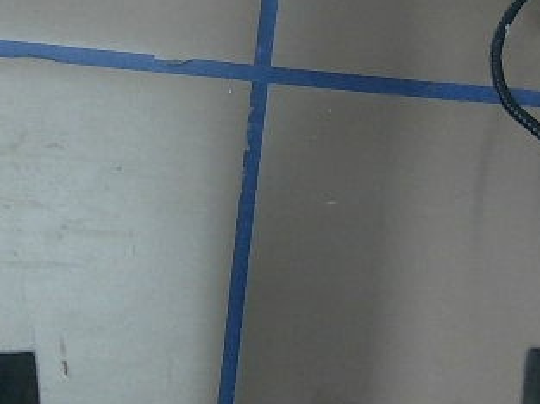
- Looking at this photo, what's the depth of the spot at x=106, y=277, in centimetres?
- Close to 48.5 centimetres.
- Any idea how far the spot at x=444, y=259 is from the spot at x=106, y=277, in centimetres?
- I get 20.6 centimetres.
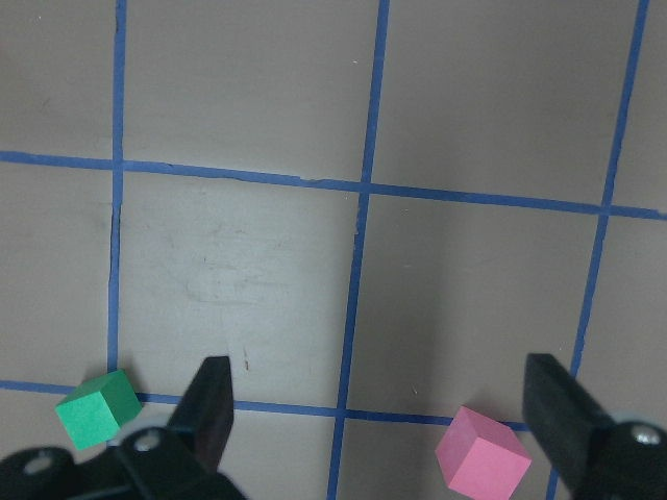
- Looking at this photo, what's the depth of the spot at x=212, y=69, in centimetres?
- Close to 44.8 centimetres.
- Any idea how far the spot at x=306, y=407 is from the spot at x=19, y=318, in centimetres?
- I get 30.0 centimetres.
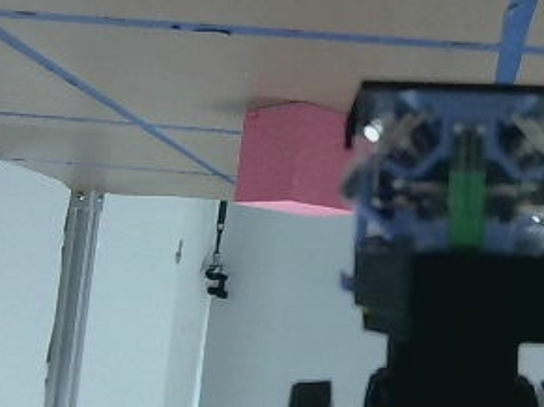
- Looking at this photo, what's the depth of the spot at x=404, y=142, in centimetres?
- Close to 12.5 centimetres.
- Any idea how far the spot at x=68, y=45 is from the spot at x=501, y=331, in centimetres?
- I get 34.6 centimetres.
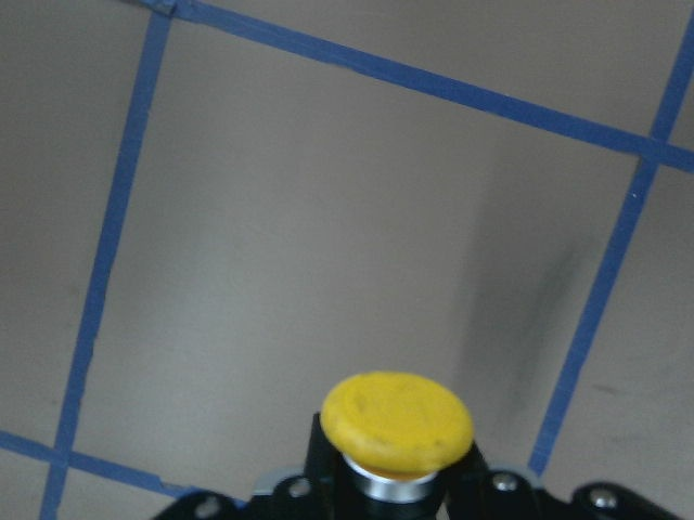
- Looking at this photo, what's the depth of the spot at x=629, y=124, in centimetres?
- Close to 23.8 centimetres.
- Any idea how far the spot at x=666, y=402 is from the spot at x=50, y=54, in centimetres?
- I get 35.1 centimetres.
